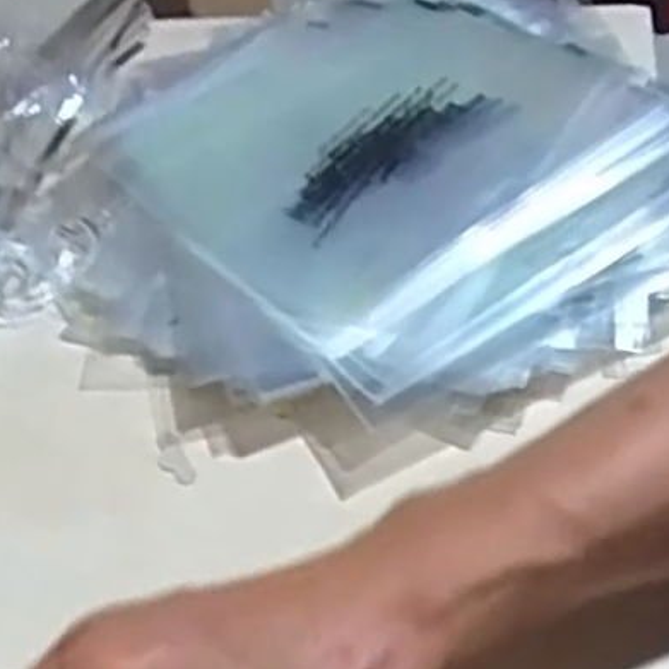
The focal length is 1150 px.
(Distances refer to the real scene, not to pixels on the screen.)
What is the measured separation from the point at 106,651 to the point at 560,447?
138 mm

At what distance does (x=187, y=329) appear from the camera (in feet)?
1.540

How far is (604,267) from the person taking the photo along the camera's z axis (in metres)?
0.450

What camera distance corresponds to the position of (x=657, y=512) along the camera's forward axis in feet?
1.036

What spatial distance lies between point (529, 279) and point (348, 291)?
72mm

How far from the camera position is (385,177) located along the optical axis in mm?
502

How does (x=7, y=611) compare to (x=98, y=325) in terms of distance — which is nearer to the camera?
(x=7, y=611)

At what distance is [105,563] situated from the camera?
41.8 cm

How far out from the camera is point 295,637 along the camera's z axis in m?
0.286

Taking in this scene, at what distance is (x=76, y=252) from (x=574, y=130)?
0.228 m

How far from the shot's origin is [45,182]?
537mm

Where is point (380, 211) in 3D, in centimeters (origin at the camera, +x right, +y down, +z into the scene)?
(2.0, -5.2, 48.6)

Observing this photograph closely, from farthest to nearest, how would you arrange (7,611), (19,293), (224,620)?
(19,293) > (7,611) > (224,620)

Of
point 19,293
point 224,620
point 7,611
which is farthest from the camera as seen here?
point 19,293

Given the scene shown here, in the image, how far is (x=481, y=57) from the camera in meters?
0.559

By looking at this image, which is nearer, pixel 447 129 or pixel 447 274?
pixel 447 274

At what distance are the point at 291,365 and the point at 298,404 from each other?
0.062ft

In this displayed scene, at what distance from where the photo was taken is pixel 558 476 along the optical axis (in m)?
0.319

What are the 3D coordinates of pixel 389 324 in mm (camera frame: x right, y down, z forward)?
(21, -4, 442)

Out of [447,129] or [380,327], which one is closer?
[380,327]

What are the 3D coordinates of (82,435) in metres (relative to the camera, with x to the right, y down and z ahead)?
(-0.099, 0.040, 0.460)

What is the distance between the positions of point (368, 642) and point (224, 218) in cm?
25.0

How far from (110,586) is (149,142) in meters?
0.219
